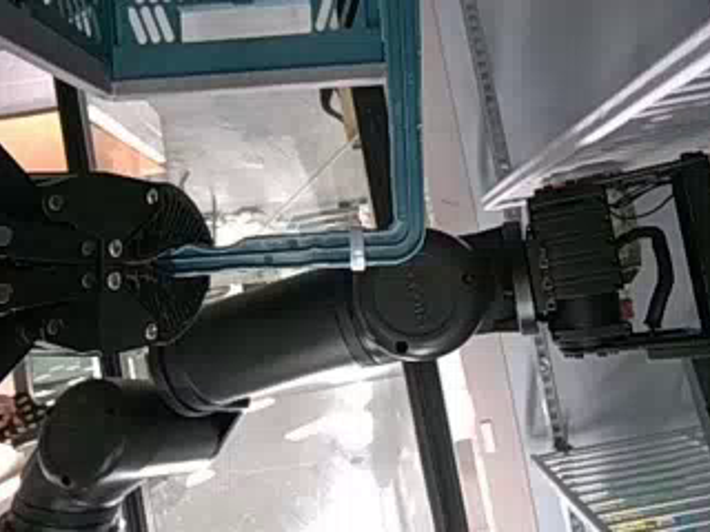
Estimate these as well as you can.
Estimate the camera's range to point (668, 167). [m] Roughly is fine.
approx. 0.25 m
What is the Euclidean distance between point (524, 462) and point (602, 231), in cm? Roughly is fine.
approx. 39 cm
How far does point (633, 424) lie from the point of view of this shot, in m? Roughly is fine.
approx. 0.54 m
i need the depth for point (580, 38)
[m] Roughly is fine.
approx. 0.56 m
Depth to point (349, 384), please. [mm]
approx. 710 mm
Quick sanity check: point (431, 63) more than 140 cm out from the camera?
no
